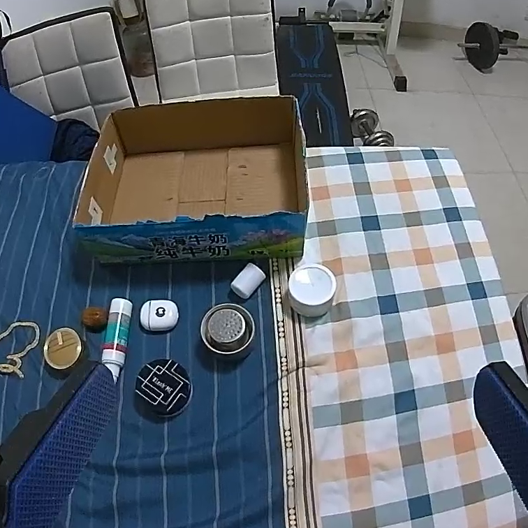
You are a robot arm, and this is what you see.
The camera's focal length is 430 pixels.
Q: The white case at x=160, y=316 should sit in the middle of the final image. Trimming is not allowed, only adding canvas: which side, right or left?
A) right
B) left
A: B
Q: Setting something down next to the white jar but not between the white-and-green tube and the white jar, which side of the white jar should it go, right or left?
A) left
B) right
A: B
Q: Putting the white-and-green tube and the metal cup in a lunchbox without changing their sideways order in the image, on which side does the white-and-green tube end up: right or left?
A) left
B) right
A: A
